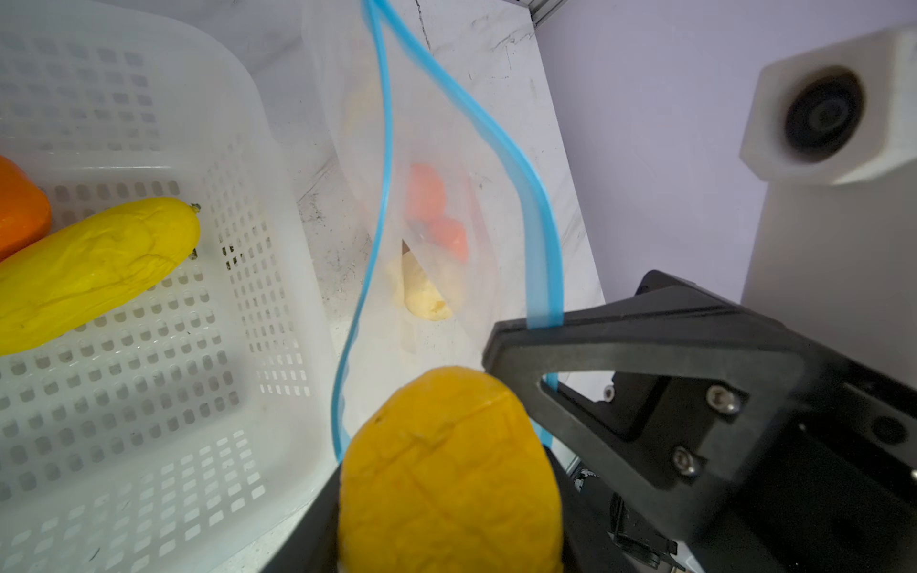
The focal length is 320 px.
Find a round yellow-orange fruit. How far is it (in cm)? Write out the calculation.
Position in the image: (450, 498)
Opposite edges: (341, 469), (551, 469)
Apparent size = 551 - 341 = 210 px
Actual size ~ 4.3 cm
Depth = focal length * actual size / apparent size = 320 * 4.3 / 210 = 6.6 cm
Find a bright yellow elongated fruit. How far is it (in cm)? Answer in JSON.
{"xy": [78, 273], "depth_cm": 17.8}
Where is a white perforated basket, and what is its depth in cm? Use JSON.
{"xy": [167, 446], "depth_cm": 23.4}
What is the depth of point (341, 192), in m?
0.333
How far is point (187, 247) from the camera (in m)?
0.224
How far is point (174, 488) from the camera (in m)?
0.210
